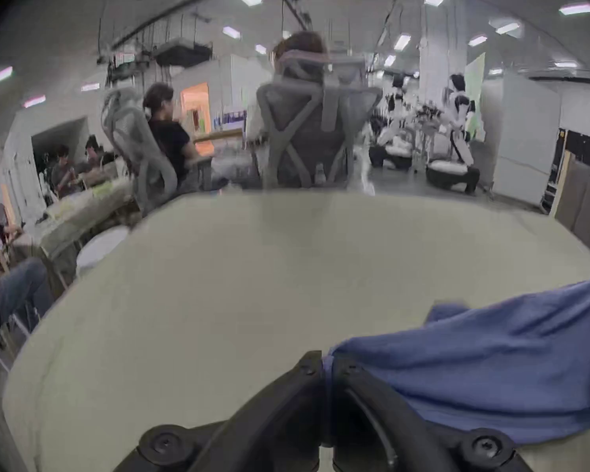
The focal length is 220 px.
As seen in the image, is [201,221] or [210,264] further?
[201,221]

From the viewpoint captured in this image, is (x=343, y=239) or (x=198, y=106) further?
(x=198, y=106)

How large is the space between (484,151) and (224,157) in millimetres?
3370

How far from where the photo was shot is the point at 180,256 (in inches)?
22.60

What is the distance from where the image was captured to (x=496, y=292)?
13.21 inches

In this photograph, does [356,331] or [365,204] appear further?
[365,204]

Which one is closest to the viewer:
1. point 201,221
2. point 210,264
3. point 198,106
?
point 210,264

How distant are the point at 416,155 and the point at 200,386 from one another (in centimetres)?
410.0

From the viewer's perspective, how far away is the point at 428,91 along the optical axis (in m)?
4.04

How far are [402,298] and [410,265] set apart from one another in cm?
11.5

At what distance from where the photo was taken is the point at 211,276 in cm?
48.7

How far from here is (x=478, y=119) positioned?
7.546 ft

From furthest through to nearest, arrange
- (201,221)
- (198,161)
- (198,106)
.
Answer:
1. (198,106)
2. (198,161)
3. (201,221)

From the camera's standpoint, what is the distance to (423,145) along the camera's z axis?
3190 mm

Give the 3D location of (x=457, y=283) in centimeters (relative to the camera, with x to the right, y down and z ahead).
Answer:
(33.9, 9.4, 38.2)

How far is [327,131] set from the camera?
0.91 metres

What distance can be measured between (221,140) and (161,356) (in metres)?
1.82

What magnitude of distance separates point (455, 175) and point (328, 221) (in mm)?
2545

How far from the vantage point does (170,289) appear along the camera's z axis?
1.504ft

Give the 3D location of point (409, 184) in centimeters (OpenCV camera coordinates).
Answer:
(145.4, -69.6, 260.8)

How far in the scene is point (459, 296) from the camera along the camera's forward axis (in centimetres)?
34.9

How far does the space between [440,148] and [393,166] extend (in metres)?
0.82

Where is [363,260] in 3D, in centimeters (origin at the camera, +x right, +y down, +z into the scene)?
(15.3, 5.5, 48.5)
